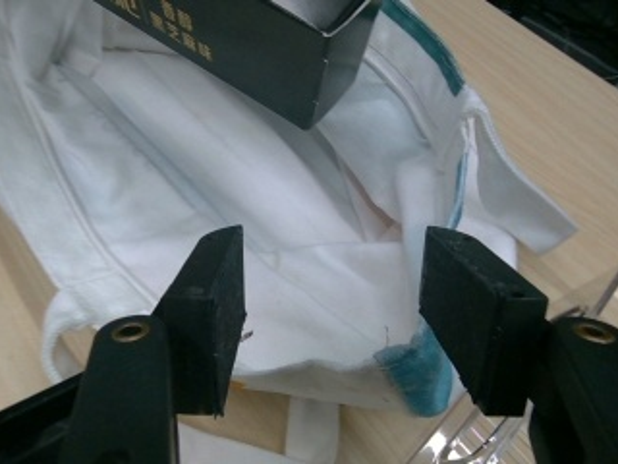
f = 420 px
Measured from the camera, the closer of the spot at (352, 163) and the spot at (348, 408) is the spot at (348, 408).
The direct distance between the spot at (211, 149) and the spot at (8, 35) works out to 13.2 centimetres.
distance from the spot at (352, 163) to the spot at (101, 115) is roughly 14.7 centimetres
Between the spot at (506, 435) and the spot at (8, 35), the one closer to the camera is the spot at (506, 435).
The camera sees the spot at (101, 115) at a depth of 23.6 centimetres.
